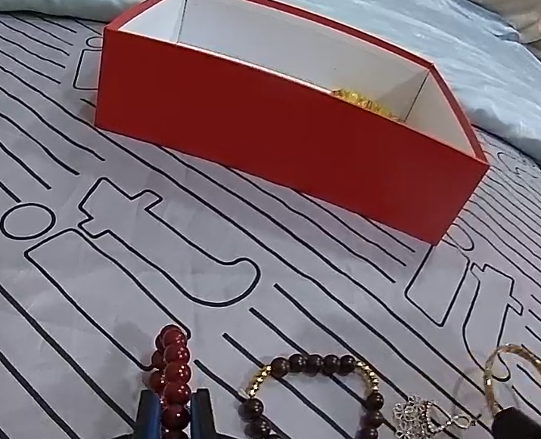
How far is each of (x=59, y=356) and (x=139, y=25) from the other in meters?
0.223

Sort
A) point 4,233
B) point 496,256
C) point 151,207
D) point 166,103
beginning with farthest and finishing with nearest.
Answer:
point 496,256 > point 166,103 > point 151,207 > point 4,233

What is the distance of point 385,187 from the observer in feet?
0.874

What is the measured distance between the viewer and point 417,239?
284 mm

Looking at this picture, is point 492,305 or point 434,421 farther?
point 492,305

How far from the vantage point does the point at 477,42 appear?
87.9cm

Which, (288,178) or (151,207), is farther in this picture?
(288,178)

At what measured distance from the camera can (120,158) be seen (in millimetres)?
249

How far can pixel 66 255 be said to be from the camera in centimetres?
18.7

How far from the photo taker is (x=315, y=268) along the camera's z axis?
233mm

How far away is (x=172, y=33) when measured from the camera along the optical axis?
1.236 feet

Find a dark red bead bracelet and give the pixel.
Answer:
(173,387)

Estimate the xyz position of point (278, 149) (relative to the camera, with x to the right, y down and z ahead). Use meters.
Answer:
(0.005, -0.039, 0.262)

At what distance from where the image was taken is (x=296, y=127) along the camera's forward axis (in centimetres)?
25.1

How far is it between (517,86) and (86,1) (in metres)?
0.675

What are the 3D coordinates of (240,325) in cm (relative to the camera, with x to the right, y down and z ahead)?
(-1.2, 4.4, 19.2)

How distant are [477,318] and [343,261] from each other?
92 millimetres

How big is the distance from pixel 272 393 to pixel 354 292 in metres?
0.077
